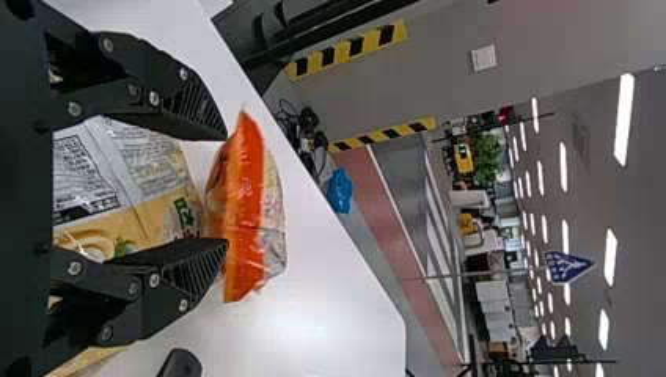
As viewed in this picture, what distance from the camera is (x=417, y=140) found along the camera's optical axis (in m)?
6.154

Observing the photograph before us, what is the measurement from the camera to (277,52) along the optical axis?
1.343 meters

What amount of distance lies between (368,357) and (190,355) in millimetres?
534

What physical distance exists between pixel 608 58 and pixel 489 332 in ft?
31.809

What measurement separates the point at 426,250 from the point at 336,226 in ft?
15.467

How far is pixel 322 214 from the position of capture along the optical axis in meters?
0.721

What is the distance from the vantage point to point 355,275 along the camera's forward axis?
0.819 meters

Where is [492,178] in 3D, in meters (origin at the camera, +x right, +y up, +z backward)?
(4.013, 0.229, -8.863)

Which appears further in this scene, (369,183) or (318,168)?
(369,183)

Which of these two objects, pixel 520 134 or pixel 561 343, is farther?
pixel 520 134

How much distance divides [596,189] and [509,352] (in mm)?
7142

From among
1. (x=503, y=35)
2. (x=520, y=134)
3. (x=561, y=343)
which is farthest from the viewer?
(x=520, y=134)

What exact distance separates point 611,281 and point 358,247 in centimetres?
523.6

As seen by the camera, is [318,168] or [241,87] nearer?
[241,87]

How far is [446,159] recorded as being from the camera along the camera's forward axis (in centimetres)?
848.2

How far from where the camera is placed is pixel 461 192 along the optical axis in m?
8.271

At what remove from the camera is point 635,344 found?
525.6 cm

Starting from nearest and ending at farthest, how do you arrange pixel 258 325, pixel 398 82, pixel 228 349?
pixel 228 349
pixel 258 325
pixel 398 82

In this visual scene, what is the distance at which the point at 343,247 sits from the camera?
2.570ft

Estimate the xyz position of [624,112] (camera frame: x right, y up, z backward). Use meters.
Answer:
(3.267, 0.855, -3.862)

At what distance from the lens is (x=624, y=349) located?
226.15 inches

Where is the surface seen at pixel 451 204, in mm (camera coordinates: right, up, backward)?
(2839, -450, -8551)

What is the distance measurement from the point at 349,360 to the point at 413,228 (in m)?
4.160
